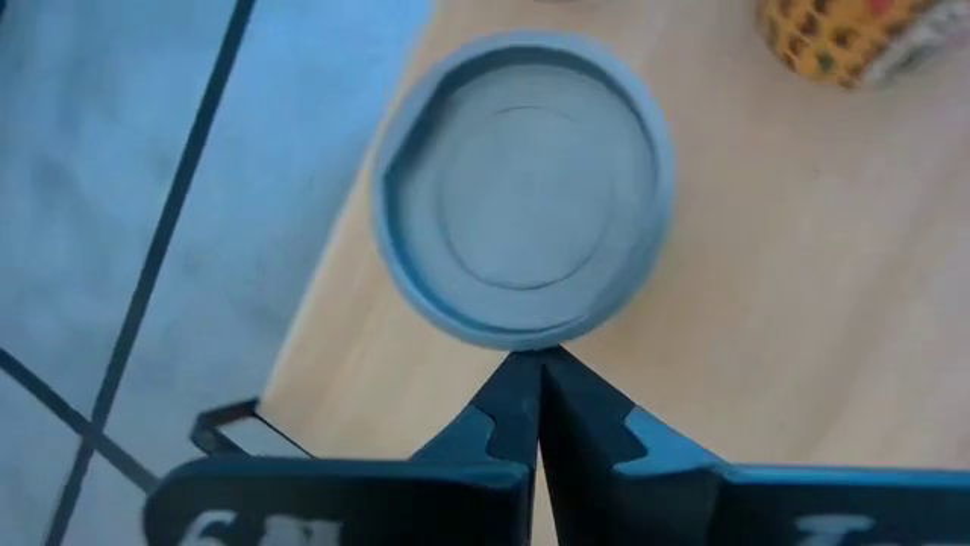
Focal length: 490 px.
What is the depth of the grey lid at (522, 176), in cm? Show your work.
Actual size: about 6.4 cm
Opposite edges: (522, 34), (522, 348)
Apparent size = 348 - 34 = 314 px
Depth = focal length * actual size / apparent size = 490 * 6.4 / 314 = 10.0 cm
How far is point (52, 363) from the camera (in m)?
1.782
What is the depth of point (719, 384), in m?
0.164
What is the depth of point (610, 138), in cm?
10.0
